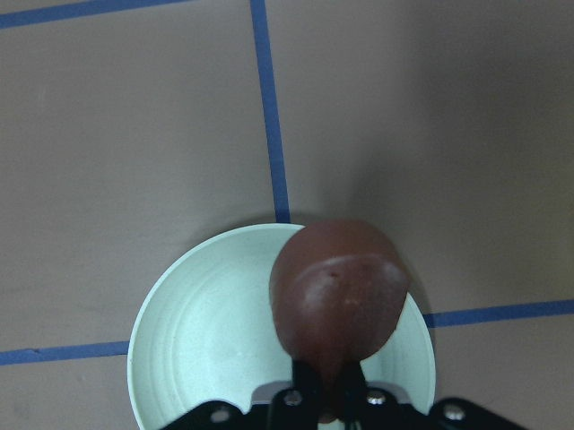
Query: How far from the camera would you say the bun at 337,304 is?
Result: 12 cm
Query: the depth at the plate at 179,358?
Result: 29 cm
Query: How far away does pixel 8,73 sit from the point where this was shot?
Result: 29 cm
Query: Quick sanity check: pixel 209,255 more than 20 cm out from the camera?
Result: Yes
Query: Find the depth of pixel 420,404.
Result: 27 cm
